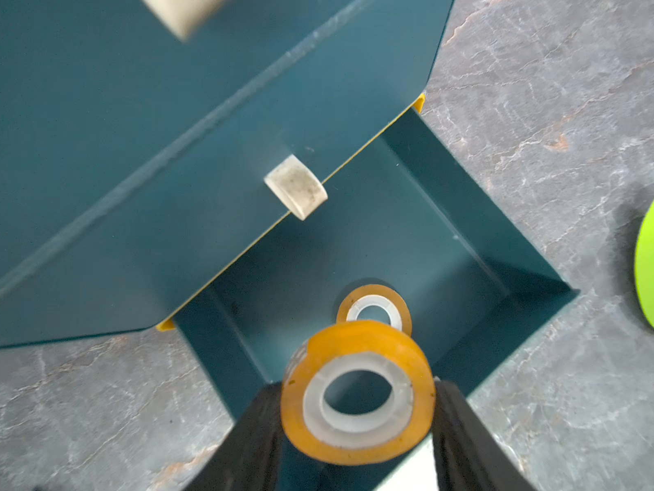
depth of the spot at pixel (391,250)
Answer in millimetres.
The camera is 212 mm from the spot at pixel (391,250).
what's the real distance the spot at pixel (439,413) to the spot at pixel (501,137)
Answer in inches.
roughly 8.8 in
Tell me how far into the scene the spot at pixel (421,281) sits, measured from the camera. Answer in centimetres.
Somewhere near 20.4 cm.
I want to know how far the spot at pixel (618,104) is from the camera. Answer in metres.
The depth is 0.211 m.
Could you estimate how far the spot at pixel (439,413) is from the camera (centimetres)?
About 7.5 cm.
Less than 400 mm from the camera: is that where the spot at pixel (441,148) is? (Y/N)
Y
